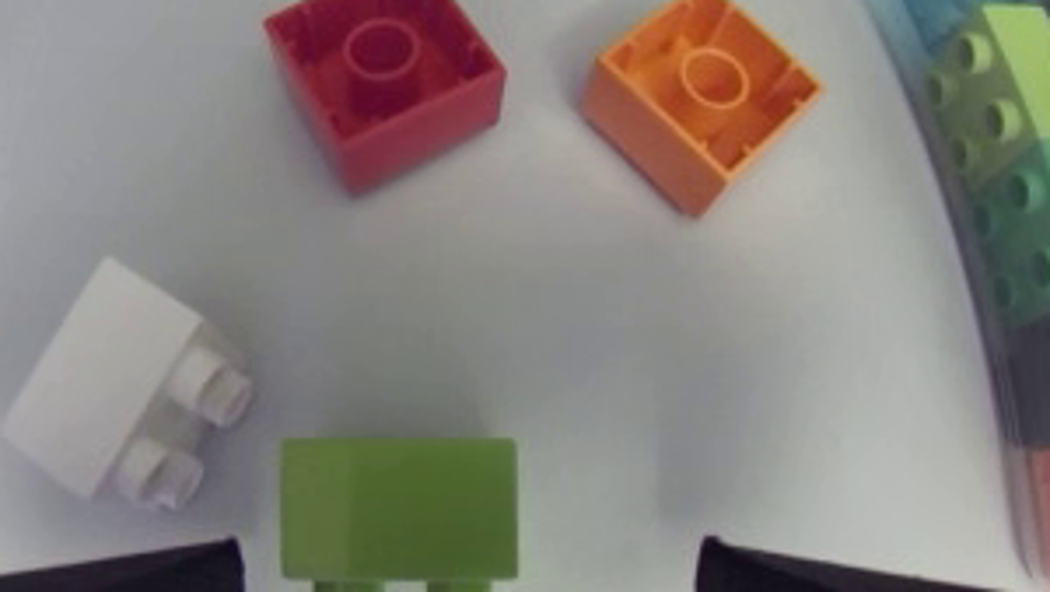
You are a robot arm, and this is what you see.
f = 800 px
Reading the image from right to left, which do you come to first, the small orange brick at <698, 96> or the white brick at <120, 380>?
the small orange brick
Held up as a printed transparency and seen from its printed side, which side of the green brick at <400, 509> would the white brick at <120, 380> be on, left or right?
left
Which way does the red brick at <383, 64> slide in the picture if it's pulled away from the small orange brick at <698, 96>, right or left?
left
